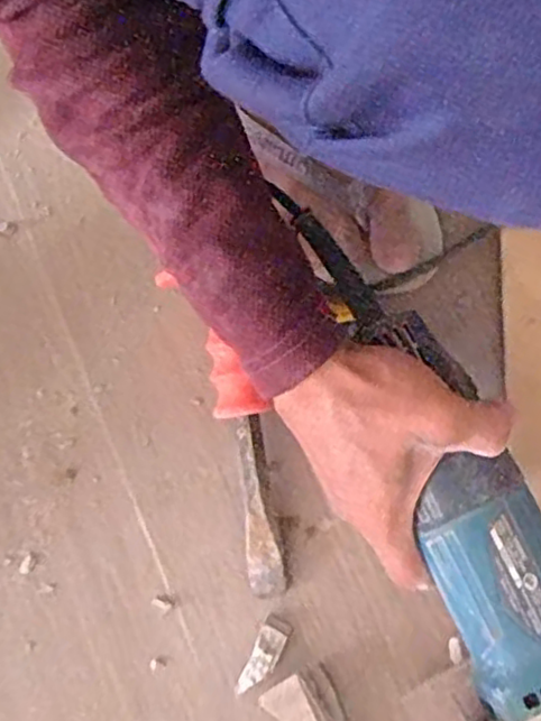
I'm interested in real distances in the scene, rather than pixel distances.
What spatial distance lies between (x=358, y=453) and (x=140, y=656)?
20.0 centimetres

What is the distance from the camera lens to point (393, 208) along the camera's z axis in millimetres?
464

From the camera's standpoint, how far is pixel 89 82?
0.304 m

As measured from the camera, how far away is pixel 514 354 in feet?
1.469

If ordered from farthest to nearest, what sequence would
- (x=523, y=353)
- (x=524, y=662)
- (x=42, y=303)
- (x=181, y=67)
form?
(x=42, y=303) > (x=523, y=353) > (x=524, y=662) > (x=181, y=67)

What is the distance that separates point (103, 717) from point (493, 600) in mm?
234

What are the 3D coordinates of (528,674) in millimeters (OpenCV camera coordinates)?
(113, 135, 335)

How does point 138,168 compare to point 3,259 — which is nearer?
point 138,168

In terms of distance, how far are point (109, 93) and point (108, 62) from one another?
0.043 feet

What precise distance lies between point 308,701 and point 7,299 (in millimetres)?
300

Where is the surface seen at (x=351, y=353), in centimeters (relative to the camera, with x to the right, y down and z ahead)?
(3.8, -0.4, 33.9)

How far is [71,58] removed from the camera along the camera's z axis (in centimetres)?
30.0

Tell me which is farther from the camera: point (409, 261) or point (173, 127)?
point (409, 261)

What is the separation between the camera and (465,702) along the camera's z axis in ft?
1.326

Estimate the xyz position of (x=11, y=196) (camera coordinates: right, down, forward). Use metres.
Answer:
(-0.174, -0.113, 0.511)

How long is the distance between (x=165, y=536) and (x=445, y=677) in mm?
175

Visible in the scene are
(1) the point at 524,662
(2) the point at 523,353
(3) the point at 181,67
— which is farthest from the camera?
(2) the point at 523,353

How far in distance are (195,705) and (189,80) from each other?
33.6 centimetres

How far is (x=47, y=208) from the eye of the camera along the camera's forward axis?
1.671 feet

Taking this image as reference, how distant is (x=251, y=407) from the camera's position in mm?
436

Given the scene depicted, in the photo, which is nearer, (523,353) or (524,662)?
(524,662)

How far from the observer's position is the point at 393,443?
332 mm

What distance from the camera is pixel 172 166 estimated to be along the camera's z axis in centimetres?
31.4
